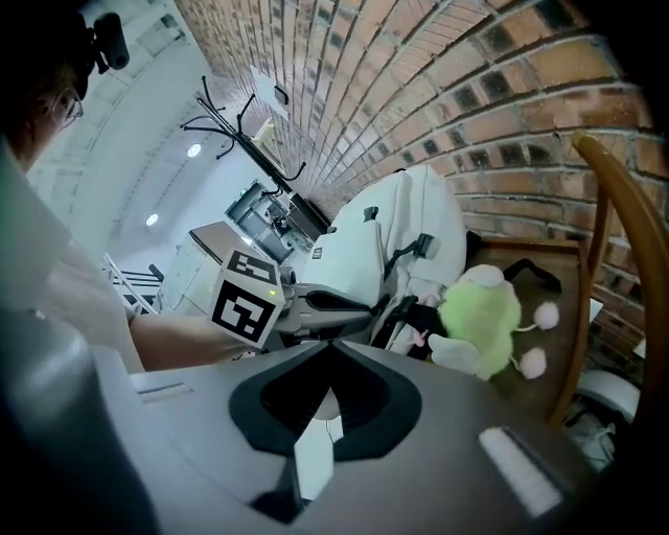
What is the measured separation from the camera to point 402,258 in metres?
0.210

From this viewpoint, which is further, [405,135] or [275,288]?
[405,135]

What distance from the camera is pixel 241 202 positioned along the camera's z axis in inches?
199.59

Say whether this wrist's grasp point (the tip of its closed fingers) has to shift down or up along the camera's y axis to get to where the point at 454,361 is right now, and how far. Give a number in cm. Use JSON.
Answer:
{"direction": "down", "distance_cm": 3.2}

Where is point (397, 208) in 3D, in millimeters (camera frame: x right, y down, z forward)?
(94, -85, 219)

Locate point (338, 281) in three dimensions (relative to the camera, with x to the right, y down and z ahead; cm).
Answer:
(0.7, 2.9, 28.2)

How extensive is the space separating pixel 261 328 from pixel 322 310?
0.074m

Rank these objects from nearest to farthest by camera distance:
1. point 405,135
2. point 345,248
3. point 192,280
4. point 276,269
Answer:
1. point 276,269
2. point 345,248
3. point 405,135
4. point 192,280

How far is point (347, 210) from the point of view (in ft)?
1.186

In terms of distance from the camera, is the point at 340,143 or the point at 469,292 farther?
the point at 340,143

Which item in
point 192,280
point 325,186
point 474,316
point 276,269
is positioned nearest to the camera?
point 474,316

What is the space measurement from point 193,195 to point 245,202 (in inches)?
77.46

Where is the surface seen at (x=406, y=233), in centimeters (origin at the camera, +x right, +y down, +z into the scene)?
(10.2, -4.5, 21.0)

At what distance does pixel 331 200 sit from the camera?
152.7 cm

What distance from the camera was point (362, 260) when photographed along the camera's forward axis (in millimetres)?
243

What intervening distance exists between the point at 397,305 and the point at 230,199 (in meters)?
6.344

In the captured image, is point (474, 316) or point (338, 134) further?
point (338, 134)

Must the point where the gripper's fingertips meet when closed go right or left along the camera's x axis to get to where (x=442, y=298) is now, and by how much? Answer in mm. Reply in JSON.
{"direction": "right", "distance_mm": 120}

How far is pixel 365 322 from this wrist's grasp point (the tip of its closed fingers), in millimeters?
105

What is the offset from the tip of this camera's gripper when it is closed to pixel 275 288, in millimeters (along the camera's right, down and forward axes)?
(-47, -31, 33)

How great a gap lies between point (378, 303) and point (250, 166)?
6.244 m

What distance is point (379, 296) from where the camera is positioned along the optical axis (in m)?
0.210

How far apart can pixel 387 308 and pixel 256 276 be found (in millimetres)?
167

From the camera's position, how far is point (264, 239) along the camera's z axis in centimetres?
542.3

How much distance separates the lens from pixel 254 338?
0.134m

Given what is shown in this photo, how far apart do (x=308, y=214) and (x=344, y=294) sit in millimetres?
565

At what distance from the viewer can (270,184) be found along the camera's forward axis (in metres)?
4.852
